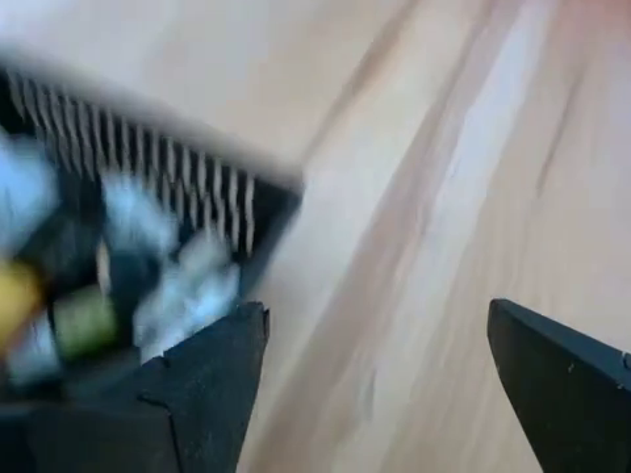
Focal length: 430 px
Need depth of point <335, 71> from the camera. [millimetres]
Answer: About 229 mm
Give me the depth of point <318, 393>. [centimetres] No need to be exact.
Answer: About 16 cm
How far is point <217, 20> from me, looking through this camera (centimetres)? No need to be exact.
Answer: About 24 cm
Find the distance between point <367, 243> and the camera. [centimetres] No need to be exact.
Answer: About 19 cm
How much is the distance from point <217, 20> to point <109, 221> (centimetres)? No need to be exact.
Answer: About 14 cm
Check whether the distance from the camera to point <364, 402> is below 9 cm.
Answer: No
